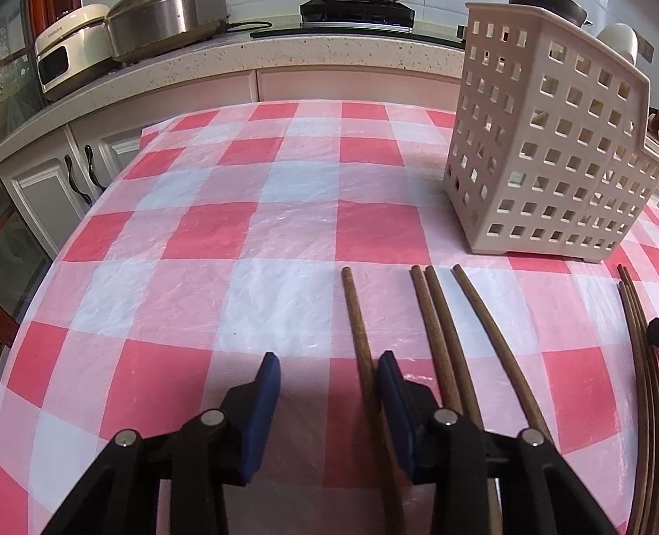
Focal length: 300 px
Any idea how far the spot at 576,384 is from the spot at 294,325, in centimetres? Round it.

That's roughly 16 cm.

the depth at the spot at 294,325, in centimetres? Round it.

I'd say 14 cm.

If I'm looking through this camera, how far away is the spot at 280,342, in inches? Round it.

The depth is 5 in.

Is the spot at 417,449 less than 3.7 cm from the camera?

No.

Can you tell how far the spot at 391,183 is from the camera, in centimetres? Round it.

22 cm from the camera.

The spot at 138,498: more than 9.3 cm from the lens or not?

No.

